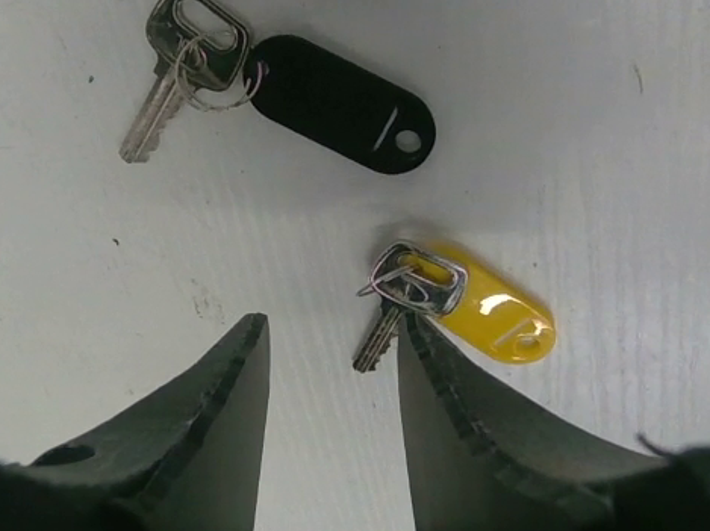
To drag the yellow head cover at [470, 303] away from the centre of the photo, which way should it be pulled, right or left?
right
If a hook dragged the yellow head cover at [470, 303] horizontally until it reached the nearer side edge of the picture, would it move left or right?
right
